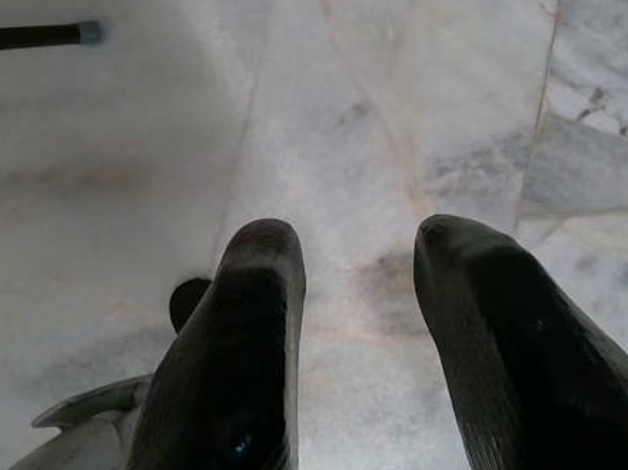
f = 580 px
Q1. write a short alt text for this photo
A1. a view looking down past two dark gripper fingers at a pale marble floor.

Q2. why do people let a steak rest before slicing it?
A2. resting helps the meat hold onto its juices so less runs out when you cut it.

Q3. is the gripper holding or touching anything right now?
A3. it doesn't look like it's holding anything, the space between its fingers is empty.

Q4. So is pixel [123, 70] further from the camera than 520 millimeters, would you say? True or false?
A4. True.

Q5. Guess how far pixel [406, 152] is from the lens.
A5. Maybe 666 millimeters.

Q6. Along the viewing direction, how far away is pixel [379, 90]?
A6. 664 millimeters or so.

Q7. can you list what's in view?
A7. two dark gripper fingers, a marble floor, a dark rod end, a grey pointed thing and a small dark rounded thing

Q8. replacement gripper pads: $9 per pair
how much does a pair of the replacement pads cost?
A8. $9 per pair

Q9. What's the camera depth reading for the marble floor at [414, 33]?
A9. Approximately 666 millimeters.

